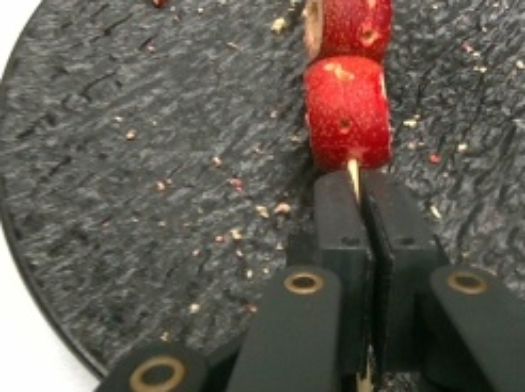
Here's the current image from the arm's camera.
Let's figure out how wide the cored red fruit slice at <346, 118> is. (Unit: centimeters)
1.9 centimeters
